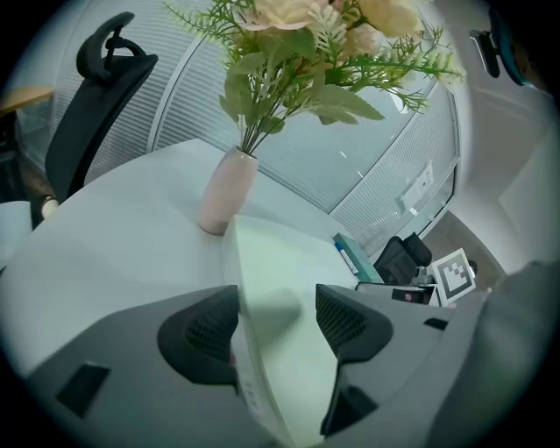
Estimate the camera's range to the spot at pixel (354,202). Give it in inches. 34.8 in
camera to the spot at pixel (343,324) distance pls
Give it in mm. 58 mm
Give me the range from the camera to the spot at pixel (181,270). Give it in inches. 5.5 in
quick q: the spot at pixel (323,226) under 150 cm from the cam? yep
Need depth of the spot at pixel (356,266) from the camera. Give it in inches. 17.0 in
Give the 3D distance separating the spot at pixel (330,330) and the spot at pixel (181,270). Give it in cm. 17.2 cm
